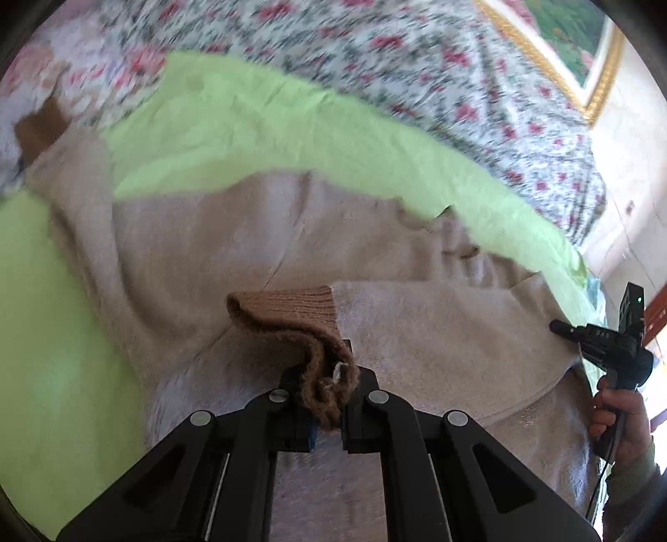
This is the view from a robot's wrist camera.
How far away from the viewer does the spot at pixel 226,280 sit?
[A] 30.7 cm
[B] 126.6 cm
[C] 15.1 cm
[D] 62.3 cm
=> C
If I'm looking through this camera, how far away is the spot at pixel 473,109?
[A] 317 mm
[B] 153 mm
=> A
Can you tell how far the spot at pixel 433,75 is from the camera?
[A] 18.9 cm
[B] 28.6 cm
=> B
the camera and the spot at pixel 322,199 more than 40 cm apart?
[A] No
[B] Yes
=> A
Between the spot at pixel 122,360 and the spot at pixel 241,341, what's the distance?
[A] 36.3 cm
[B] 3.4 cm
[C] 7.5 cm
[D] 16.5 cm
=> C
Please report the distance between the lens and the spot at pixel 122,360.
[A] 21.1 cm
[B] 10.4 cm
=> B
